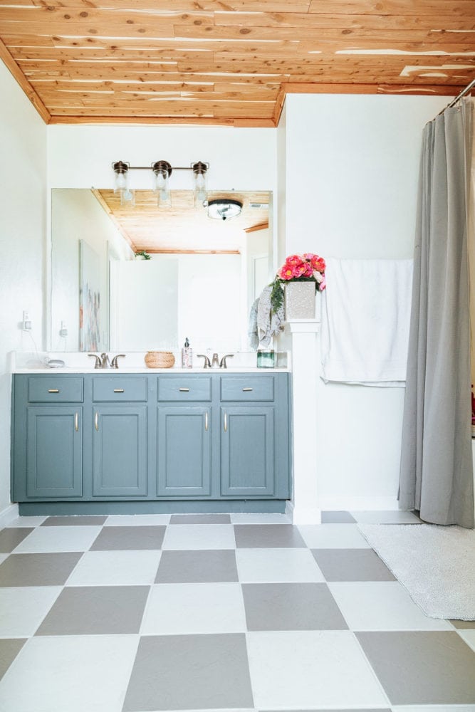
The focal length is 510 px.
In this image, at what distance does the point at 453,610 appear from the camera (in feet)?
5.90

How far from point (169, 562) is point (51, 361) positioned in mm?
1580

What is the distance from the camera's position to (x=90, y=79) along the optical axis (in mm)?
3070

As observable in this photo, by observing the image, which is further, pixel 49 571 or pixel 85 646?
pixel 49 571

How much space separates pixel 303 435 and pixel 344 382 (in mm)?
435

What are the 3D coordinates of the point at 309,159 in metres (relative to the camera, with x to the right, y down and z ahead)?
(0.45, -1.22, 3.17)

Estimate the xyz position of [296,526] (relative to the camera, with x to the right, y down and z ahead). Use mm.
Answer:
(325, 938, 2809)

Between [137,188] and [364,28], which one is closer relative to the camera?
[364,28]

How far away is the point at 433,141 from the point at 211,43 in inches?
53.8

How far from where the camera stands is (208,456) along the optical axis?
9.89ft

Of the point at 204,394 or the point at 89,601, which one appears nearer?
the point at 89,601

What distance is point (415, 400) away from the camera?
289cm

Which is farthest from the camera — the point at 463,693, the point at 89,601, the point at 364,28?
the point at 364,28

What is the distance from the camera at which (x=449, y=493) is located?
265 centimetres

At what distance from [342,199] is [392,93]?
74cm

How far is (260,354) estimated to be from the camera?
3.31 m

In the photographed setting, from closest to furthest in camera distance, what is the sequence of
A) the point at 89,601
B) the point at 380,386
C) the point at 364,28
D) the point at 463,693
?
the point at 463,693 → the point at 89,601 → the point at 364,28 → the point at 380,386

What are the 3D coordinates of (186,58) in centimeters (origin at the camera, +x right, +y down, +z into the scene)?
(-28, -167, 286)

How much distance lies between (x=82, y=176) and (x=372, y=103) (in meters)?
1.98

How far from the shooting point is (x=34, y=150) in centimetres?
328

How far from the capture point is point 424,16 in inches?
100.0

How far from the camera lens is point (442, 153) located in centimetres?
284

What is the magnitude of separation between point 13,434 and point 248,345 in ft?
5.26
